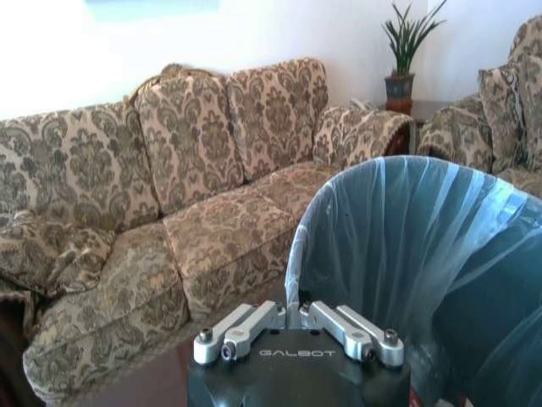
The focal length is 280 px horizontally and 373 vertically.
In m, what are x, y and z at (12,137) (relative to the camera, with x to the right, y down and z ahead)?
(-1.221, -0.234, 1.276)

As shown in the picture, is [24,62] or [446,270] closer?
[446,270]

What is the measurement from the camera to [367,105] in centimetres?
234.3

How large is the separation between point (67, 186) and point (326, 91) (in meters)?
1.662

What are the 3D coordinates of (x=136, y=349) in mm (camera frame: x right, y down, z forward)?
(-533, 419, 1056)

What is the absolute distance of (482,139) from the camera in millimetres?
1395

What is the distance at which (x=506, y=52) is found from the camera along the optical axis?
2364 millimetres

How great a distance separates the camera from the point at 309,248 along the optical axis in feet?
0.745

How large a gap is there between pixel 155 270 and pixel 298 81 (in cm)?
131.4

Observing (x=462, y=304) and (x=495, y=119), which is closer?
(x=462, y=304)

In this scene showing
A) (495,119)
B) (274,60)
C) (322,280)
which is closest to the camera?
(322,280)

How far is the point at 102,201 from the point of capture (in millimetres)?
1442

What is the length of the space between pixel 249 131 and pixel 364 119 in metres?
0.720

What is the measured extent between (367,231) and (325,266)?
4.9 centimetres

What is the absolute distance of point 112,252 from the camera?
1.306 m

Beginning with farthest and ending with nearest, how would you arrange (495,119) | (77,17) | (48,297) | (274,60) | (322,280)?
(274,60), (77,17), (495,119), (48,297), (322,280)

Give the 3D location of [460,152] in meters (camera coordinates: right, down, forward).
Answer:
(0.975, -0.208, 1.436)

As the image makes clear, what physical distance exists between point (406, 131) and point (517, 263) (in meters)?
1.506

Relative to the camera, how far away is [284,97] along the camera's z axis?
1.863 meters

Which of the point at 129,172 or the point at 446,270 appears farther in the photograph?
the point at 129,172

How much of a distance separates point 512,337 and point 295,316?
21.1 cm

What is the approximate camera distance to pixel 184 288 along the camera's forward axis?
3.692 ft

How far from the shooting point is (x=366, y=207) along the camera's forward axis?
0.254 metres
